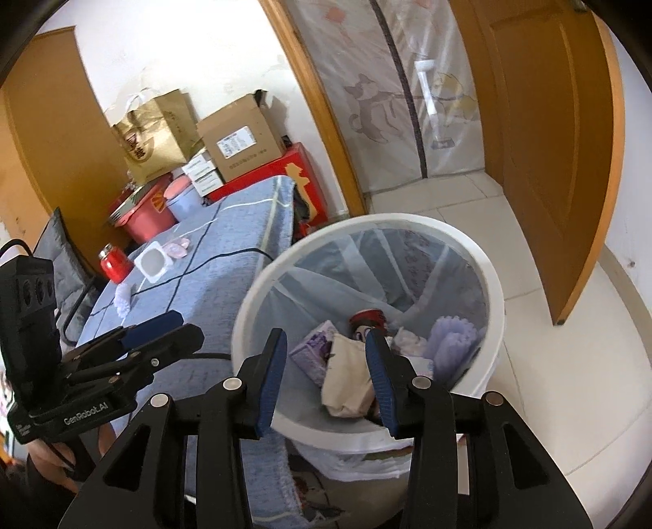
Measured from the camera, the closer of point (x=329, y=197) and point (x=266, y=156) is point (x=266, y=156).
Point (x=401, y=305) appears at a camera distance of 13.4 inches.
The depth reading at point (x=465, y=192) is 43.5 inches.
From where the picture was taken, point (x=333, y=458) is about 6.7 inches away.
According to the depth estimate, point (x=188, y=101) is 29.8 inches from the camera.
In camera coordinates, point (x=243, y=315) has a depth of 9.6 inches.
